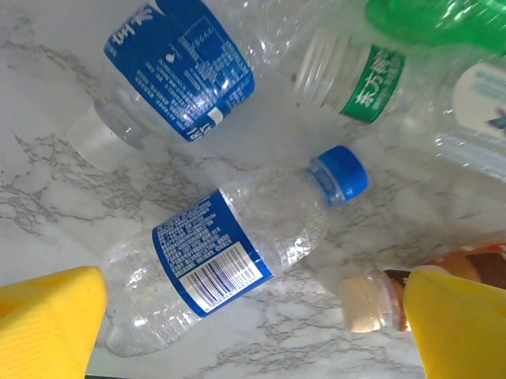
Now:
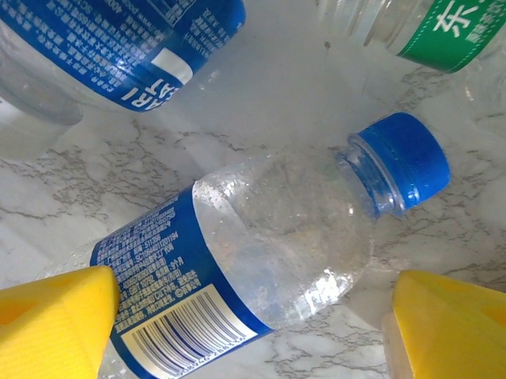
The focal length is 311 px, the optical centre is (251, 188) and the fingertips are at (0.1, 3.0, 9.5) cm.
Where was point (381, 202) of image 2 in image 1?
[331, 197]
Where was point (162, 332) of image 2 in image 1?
[207, 274]
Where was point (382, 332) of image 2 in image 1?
[339, 297]
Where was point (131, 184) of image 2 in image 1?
[163, 193]
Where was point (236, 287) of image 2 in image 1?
[253, 243]
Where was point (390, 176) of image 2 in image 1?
[336, 181]
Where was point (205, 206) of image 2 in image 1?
[231, 198]
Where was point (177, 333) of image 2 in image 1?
[216, 274]
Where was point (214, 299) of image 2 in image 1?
[240, 251]
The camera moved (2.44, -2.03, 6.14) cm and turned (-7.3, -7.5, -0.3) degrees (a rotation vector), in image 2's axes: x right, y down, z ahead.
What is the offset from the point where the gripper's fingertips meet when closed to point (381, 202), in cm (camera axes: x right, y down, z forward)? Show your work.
In image 1: (331, 197)
Lens distortion: small
Without the rotation = (331, 197) rotated by (7.3, 7.5, 0.3) degrees = (377, 157)
Disparity in y = 157 - 202 = -45 px
Pixels from centre = 157 - 188 = -31 px
Depth = (focal length × move down - pixels from centre × move ahead) / disparity = (311 × (-2.03) - (-31) × 6.14) / (-45) = (-631.33 - (-190.34)) / (-45) = -440.99 / (-45) = 9.8 cm
Right of the camera = (x - centre x) × depth / focal length = (381 - 251) × 9.8 / 311 = 4.1 cm
Down from the camera = (y - centre y) × depth / focal length = (202 - 188) × 9.8 / 311 = 0.4 cm
Offset = (right, down, depth) - fingertips = (4.1, 0.4, 9.8) - (0.1, 3.0, 9.5) = (4.0, -2.6, 0.3) cm
Would the fingertips close on that exact spot? no
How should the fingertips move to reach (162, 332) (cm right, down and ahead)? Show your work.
In image 1: (207, 274)
Lens distortion: small
Without the rotation = (207, 274) rotated by (7.3, 7.5, 0.3) degrees = (248, 232)
Disparity in y = 232 - 332 = -100 px
Pixels from centre = 232 - 188 = 44 px
Depth = (focal length × move down - pixels from centre × move ahead) / disparity = (311 × (-2.03) - 44 × 6.14) / (-100) = (-631.33 - 270.16) / (-100) = -901.49 / (-100) = 9.0 cm
Right of the camera = (x - centre x) × depth / focal length = (162 - 251) × 9.0 / 311 = -2.6 cm
Down from the camera = (y - centre y) × depth / focal length = (332 - 188) × 9.0 / 311 = 4.2 cm
Offset = (right, down, depth) - fingertips = (-2.6, 4.2, 9.0) - (0.1, 3.0, 9.5) = (-2.7, 1.2, -0.5) cm
Would the fingertips close on that exact spot? maybe
